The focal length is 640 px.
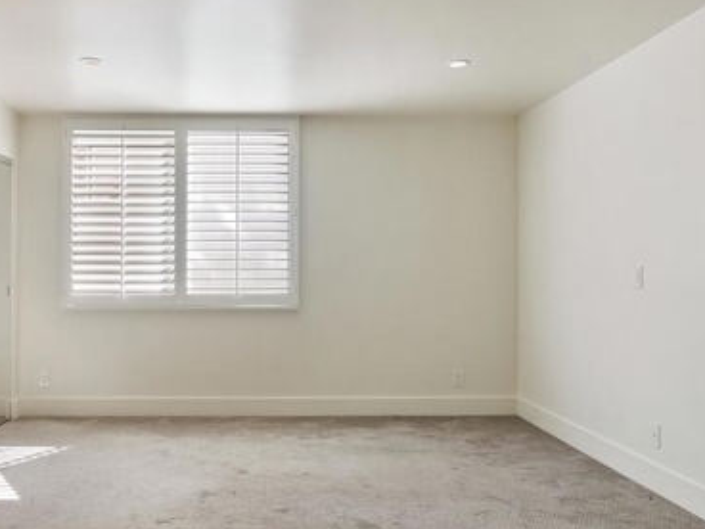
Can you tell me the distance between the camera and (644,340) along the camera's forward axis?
3871 mm

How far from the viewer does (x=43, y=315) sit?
504 centimetres

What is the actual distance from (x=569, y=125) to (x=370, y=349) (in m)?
2.27

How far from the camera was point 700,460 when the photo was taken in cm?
339

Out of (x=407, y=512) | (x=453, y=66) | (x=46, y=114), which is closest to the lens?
(x=407, y=512)

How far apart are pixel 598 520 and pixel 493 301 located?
246 centimetres

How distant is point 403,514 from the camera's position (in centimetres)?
324

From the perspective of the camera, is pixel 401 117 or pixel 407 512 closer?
pixel 407 512

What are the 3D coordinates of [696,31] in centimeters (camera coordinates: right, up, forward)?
(169, 116, 345)

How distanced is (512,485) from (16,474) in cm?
292

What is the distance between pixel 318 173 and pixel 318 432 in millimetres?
2103

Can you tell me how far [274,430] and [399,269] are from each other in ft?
5.51

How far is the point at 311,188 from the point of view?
5373 mm

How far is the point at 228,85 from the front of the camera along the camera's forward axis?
14.4 feet

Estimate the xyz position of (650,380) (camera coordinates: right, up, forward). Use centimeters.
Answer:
(165, -66, 381)

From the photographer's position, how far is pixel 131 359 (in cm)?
512

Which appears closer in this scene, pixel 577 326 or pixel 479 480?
pixel 479 480

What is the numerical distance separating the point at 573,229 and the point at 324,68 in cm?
206

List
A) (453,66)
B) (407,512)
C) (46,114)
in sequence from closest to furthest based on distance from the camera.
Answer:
(407,512), (453,66), (46,114)

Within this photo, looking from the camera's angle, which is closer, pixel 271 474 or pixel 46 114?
pixel 271 474

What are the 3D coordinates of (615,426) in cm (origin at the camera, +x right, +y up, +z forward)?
(160, -100, 413)

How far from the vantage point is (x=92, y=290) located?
16.7 feet

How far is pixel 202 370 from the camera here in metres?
5.21
